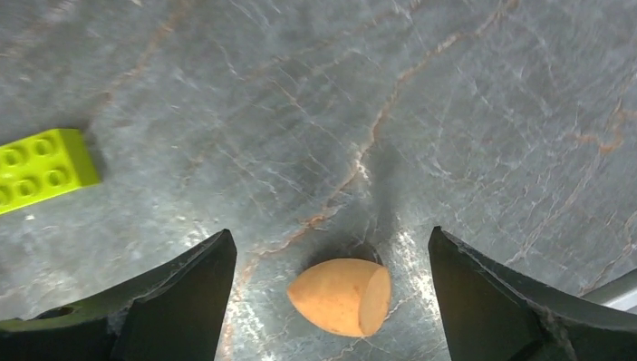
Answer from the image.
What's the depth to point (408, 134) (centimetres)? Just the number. 21.6
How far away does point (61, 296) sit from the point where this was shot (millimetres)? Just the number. 230
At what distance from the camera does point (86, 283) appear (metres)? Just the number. 0.229
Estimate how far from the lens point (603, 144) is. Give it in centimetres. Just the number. 21.4
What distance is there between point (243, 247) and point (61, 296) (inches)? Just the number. 4.3
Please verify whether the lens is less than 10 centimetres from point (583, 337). Yes
